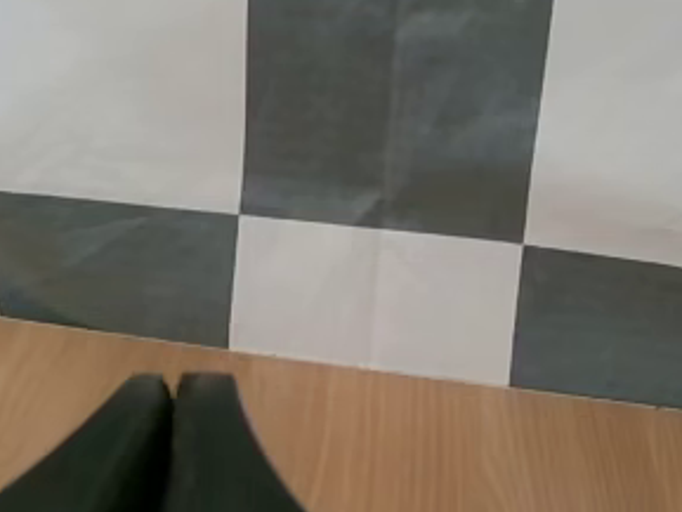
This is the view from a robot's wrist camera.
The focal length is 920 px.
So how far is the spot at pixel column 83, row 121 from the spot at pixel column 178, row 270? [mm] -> 102 millimeters
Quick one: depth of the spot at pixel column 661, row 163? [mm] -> 469 millimeters
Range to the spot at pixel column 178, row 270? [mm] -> 535 millimeters
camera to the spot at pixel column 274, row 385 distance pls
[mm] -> 514 millimeters
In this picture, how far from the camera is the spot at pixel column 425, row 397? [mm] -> 515 millimeters
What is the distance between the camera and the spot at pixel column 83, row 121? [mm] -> 513 millimeters
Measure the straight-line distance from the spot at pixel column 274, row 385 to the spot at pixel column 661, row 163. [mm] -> 235 millimeters
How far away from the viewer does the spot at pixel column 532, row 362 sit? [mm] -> 523 millimeters
